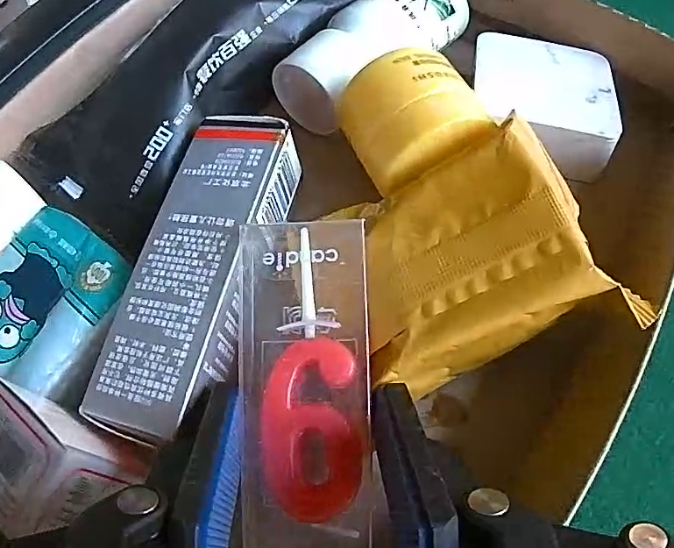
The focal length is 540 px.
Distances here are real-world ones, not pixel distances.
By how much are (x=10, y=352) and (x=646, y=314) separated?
16.3 cm

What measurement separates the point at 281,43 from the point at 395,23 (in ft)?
0.13

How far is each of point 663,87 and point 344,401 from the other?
0.15m

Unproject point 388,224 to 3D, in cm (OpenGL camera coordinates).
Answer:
(1.3, 1.2, -13.2)

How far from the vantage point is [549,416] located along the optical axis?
0.13 meters

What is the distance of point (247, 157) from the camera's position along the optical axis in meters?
0.14

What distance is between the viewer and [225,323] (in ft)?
0.40

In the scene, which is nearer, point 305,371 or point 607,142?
point 305,371

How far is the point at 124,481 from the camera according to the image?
10.3 cm

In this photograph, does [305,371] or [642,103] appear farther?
[642,103]

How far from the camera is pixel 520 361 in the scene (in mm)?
140

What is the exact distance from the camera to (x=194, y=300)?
12.2 cm

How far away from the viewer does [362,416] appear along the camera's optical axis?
112 millimetres

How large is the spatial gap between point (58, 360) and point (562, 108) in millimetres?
163

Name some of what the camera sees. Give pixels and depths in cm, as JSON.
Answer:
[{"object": "yellow packet", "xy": [470, 259], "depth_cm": 11.9}, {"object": "grey carton", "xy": [194, 268], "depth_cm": 12.6}, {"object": "yellow jar", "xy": [408, 102], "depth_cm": 13.5}, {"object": "white bottle", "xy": [373, 40], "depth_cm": 15.8}, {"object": "black pouch", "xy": [207, 75], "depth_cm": 15.8}, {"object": "white block", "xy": [553, 102], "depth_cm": 15.3}]

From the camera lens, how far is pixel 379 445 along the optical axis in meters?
0.10

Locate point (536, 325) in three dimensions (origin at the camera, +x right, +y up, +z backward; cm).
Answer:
(4.6, -1.2, -11.9)

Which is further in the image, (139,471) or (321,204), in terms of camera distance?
(321,204)
